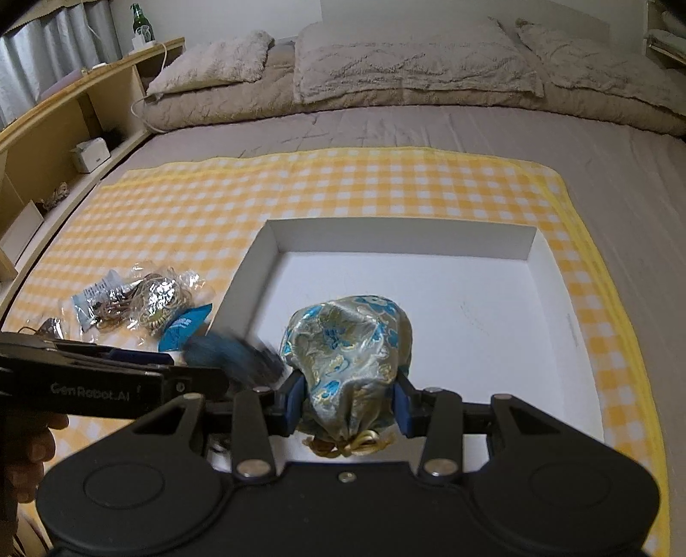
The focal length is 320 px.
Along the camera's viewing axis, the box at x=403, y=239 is 345 mm out.
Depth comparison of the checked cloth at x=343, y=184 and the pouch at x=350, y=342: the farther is the checked cloth.
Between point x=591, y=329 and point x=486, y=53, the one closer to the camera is point x=591, y=329.
